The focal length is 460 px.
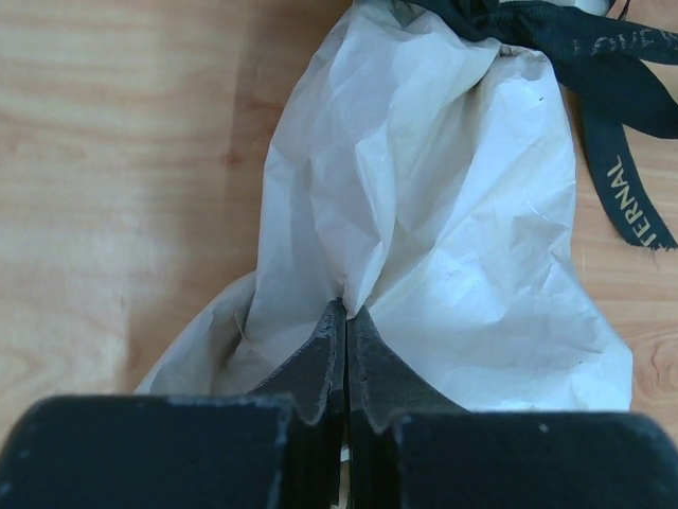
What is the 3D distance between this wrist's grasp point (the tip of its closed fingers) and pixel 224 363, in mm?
46

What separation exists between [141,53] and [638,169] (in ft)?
0.734

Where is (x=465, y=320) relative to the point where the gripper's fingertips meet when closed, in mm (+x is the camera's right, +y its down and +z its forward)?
(40, 4, 4)

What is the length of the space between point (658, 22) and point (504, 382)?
0.182 meters

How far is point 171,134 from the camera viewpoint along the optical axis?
0.514 feet

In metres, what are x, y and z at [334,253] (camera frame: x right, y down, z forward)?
(-0.001, 0.000, 0.128)

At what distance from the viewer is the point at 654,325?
24.6cm

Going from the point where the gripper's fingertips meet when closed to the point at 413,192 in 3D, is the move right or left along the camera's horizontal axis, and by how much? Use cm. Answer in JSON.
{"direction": "right", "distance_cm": 2.0}

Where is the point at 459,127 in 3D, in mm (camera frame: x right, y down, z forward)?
(38, -40, 143)

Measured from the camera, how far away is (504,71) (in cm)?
13.6

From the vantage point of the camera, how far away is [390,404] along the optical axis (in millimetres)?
72

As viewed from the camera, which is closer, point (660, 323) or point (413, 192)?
point (413, 192)

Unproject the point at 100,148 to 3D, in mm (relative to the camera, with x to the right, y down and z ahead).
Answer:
(-78, -34, 151)

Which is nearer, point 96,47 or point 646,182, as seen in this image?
point 96,47

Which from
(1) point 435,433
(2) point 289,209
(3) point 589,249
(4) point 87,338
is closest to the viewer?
(1) point 435,433

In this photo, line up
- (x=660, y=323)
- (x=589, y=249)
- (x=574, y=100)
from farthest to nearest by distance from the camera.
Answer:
(x=660, y=323), (x=589, y=249), (x=574, y=100)

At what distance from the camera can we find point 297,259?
0.138m

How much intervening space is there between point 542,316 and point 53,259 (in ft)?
0.557

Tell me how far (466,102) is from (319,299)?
7.6 centimetres

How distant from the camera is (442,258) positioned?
0.478 feet

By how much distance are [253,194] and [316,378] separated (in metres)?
0.098

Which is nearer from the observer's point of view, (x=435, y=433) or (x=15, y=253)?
(x=435, y=433)

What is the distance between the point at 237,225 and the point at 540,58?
11.6cm

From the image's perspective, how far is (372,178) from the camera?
124mm

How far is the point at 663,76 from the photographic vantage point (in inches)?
8.01

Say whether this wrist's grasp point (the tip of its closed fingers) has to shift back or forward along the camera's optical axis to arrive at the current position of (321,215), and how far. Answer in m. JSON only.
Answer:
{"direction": "back", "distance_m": 0.020}

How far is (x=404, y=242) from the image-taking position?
0.142 meters
